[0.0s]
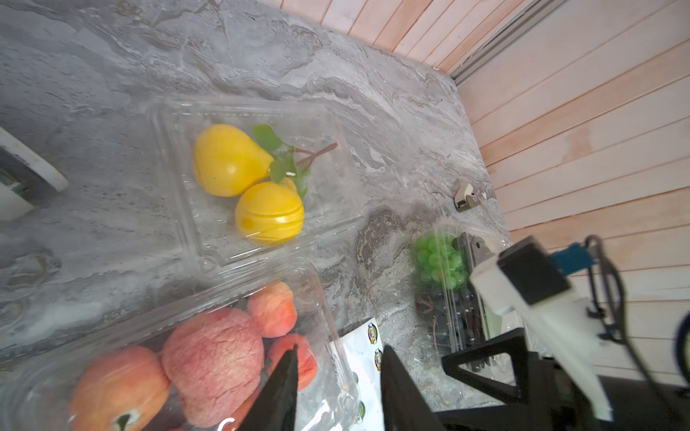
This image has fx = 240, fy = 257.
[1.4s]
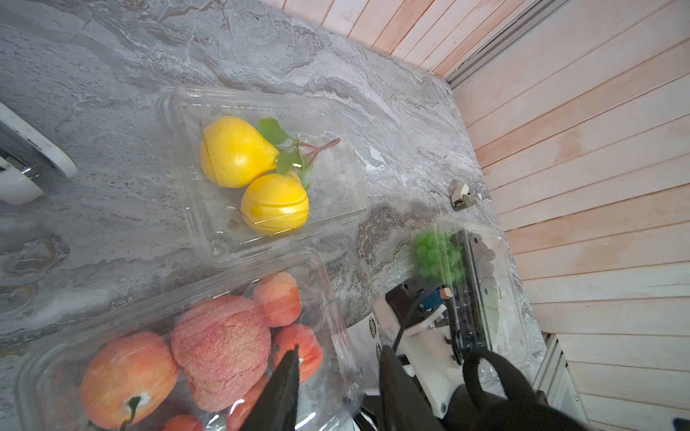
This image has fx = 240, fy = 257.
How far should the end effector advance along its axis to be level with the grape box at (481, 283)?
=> 7.7 inches or so.
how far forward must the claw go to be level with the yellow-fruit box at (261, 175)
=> Approximately 5.9 inches.
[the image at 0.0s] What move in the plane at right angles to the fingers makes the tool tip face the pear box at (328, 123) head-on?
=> Slide 0.6 inches to the left and 1.9 inches up.
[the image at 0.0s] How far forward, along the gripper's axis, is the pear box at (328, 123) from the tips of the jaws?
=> About 11.9 inches along the axis.
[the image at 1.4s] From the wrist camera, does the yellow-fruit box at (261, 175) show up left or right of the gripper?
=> Should be left.
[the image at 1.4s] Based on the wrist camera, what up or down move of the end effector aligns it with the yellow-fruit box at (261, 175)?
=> Offset is 0.9 inches up.
